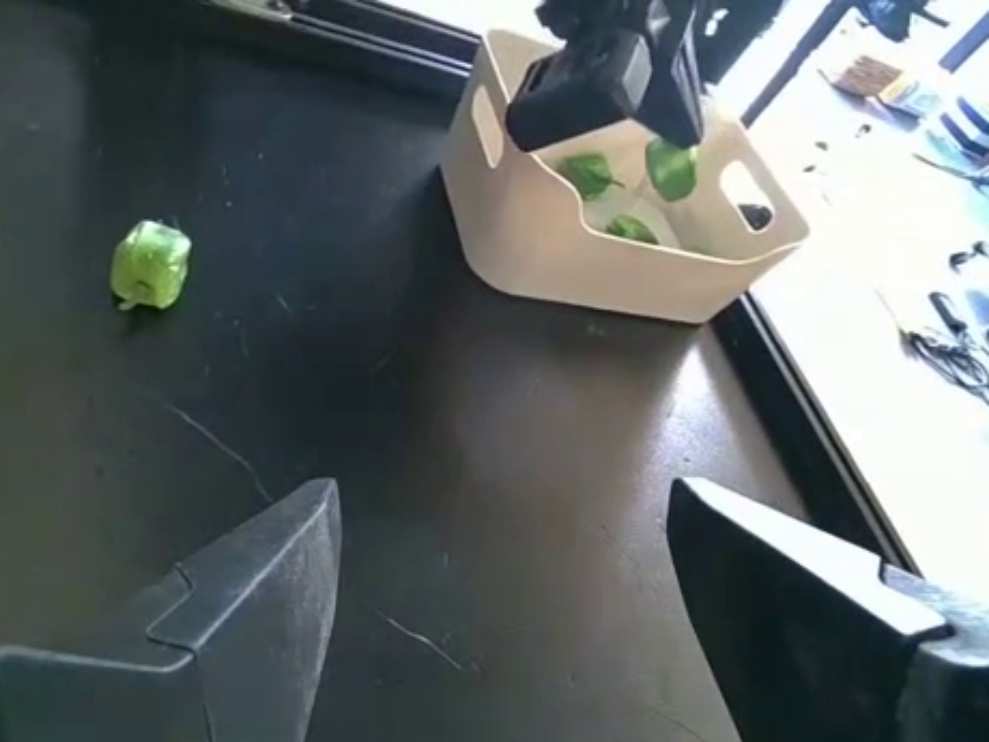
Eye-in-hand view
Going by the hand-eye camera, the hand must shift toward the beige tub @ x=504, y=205 up.
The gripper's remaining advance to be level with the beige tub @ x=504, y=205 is 26 cm.
